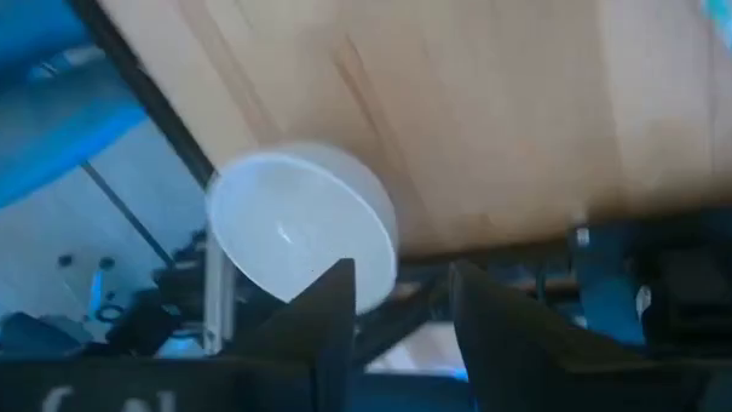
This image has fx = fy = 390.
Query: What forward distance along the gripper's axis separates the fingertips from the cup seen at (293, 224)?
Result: approx. 22.0 cm
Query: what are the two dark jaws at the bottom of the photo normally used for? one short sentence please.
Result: they're used for gripping and picking things up.
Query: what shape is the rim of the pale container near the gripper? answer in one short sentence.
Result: its rim is round, looking like an oval from this angle.
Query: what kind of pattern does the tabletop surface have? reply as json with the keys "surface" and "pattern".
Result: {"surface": "tabletop", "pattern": "wood grain with darker streaks"}
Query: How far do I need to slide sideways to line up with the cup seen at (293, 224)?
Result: left by 7.7 cm
